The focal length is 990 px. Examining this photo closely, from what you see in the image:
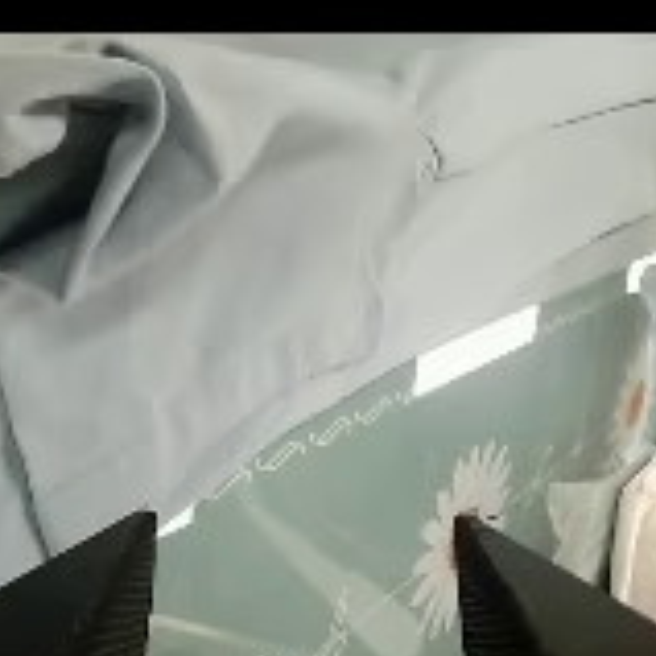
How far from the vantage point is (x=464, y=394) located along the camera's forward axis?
524 mm

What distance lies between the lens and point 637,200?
2.228 ft

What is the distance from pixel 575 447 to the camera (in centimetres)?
70.3

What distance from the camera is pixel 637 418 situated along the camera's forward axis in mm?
820

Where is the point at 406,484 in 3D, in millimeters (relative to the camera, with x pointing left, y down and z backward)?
(-39, 78, -491)

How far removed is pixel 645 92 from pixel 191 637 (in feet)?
1.512

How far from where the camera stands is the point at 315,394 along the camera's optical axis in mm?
402

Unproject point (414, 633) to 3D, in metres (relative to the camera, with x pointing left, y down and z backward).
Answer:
(-0.048, 0.170, -0.543)

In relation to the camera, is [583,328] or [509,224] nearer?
[509,224]

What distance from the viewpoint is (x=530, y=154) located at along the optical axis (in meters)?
0.515

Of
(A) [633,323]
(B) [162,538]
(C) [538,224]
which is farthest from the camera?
(A) [633,323]

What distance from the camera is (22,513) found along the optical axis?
28.3 centimetres

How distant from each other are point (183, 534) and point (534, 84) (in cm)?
28.6

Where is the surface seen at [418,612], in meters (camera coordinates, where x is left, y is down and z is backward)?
(-0.050, 0.158, -0.541)

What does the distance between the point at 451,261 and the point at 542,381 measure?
18.2cm

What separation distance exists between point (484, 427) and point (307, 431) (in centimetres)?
18.3

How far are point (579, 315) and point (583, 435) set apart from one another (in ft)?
0.358

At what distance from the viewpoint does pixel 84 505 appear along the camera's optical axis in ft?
0.972

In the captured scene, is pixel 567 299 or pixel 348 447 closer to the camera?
pixel 348 447

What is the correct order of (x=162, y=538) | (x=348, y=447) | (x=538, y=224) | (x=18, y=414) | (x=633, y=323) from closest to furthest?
(x=18, y=414)
(x=162, y=538)
(x=348, y=447)
(x=538, y=224)
(x=633, y=323)

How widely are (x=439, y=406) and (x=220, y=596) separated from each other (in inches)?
6.77

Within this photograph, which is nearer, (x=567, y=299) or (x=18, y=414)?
(x=18, y=414)

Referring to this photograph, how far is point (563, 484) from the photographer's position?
69.5 centimetres
